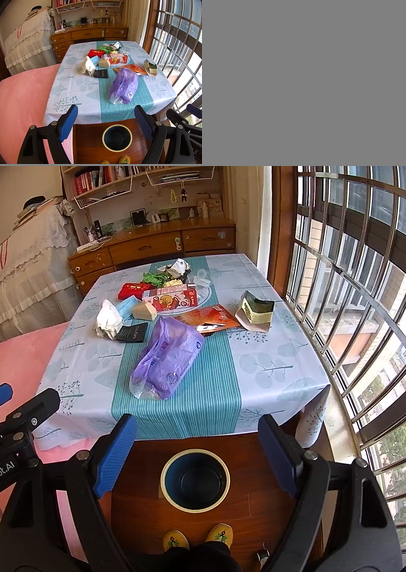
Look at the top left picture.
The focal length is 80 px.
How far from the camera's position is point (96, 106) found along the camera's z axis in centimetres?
29.7

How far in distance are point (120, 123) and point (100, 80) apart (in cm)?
66.9

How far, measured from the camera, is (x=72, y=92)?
0.345m

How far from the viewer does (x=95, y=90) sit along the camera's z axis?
13.64 inches

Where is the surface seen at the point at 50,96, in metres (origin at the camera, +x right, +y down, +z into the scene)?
(-0.233, 0.065, 0.330)

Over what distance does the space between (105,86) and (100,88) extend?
0.024m

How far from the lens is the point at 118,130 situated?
63.6 centimetres

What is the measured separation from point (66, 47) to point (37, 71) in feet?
2.174

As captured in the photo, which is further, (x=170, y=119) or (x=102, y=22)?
(x=102, y=22)

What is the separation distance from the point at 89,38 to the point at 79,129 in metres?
1.186

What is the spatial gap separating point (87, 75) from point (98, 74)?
5.8cm

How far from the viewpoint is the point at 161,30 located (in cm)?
64.7

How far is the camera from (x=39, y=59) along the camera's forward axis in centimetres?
114.6

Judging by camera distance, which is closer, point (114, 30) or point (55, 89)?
point (55, 89)

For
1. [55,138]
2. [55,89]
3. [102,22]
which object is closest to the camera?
[55,138]

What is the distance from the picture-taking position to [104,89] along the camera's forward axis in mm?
347

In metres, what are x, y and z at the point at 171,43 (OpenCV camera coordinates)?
(0.690, -0.388, 0.550)

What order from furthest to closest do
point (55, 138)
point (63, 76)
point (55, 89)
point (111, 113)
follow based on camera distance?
point (63, 76), point (55, 89), point (111, 113), point (55, 138)

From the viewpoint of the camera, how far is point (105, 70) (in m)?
0.420

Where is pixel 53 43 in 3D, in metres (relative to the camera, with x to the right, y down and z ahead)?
(-0.748, -0.611, 1.085)

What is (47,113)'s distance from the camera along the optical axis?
0.275m

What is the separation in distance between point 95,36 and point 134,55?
0.792 meters

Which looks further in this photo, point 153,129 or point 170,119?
point 170,119
